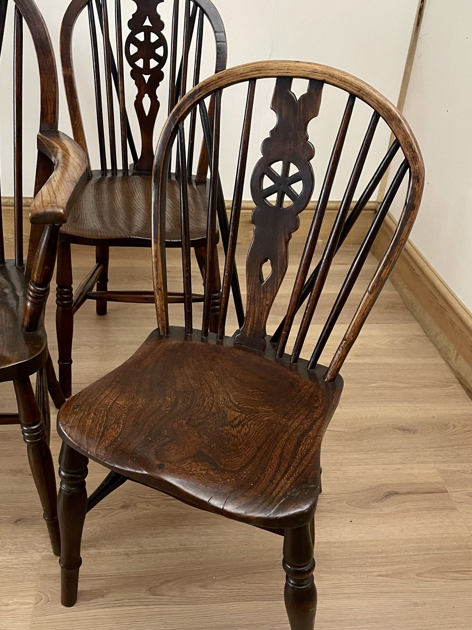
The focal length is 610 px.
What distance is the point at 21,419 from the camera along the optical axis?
108cm

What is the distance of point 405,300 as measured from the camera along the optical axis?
7.09 ft

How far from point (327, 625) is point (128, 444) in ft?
1.89

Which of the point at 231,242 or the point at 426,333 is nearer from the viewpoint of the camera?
the point at 231,242

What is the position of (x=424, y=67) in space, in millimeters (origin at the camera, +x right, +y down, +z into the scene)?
(628, -825, 2085)

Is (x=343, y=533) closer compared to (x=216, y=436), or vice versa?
(x=216, y=436)

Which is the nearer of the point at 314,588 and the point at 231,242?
the point at 314,588

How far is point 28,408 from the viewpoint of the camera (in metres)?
1.06

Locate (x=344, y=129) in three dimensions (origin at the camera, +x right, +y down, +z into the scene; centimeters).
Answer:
(17, -29, 98)

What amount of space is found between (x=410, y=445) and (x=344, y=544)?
0.38 m

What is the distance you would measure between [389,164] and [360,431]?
2.77 feet

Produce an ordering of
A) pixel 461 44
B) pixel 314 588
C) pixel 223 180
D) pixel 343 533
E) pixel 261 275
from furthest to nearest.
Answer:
1. pixel 223 180
2. pixel 461 44
3. pixel 343 533
4. pixel 261 275
5. pixel 314 588

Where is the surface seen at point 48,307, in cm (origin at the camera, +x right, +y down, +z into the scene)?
(-61, -3, 197)

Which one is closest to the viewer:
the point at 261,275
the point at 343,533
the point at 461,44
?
the point at 261,275

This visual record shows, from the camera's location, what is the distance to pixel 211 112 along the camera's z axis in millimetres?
1503

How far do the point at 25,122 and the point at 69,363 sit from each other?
981mm

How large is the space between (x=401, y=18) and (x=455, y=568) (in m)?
1.74

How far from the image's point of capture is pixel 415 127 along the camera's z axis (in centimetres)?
216

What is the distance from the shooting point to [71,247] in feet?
7.61

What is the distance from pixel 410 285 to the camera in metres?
2.14

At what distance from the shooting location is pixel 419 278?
2070 millimetres

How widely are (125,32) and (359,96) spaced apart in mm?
1270

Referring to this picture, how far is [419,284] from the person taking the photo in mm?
2071
